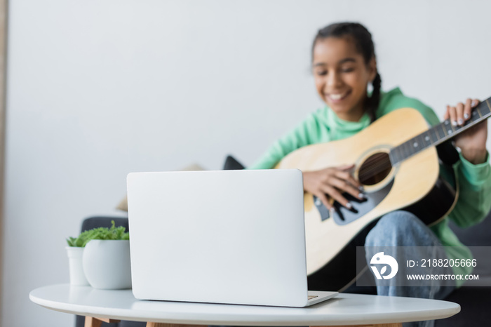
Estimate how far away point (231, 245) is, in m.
0.770
